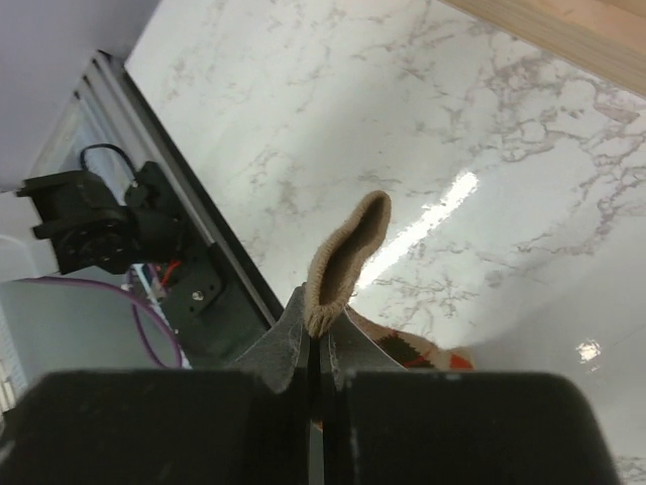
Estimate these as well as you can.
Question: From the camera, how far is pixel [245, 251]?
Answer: 42.0 centimeters

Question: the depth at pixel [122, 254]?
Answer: 37.4 centimeters

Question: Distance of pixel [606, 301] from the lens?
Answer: 25.8 centimeters

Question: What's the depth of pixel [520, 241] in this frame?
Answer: 28.5 centimeters

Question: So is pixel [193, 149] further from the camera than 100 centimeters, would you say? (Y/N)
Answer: N

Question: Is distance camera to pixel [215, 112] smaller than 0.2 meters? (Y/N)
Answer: N

